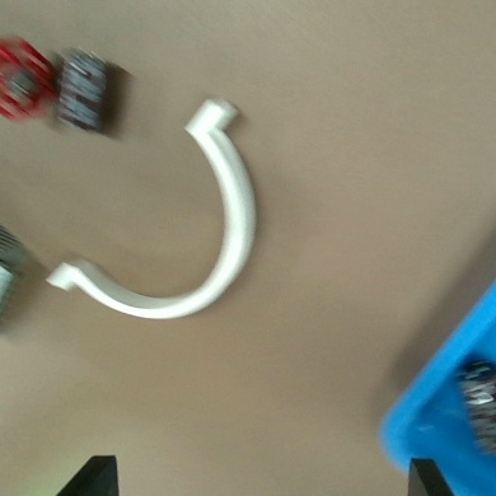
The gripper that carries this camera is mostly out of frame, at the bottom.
Distance from the claw tips to the white hook at (x=241, y=221) is estimated at 8.1 inches.
